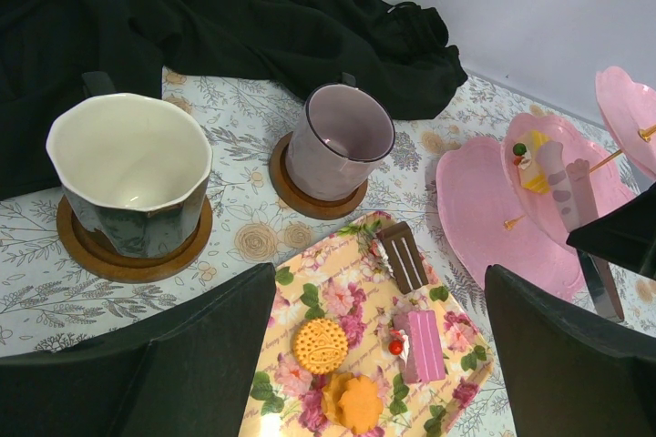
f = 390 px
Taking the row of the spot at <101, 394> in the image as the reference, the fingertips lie above it.
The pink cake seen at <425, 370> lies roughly 0.242 meters from the fingertips.
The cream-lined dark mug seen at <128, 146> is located 0.231 meters from the end effector's fingertips.
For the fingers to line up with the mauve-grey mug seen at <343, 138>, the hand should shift 0.045 meters to the left.
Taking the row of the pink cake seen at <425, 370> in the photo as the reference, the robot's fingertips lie above it.
